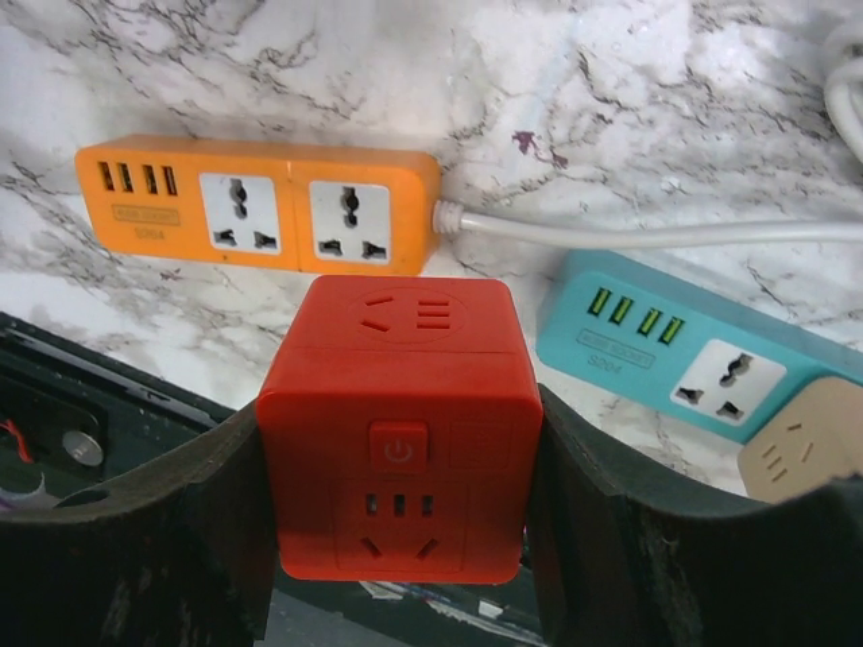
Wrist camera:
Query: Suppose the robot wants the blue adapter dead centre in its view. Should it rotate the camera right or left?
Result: Right.
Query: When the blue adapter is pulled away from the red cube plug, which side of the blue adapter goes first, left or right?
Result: Right.
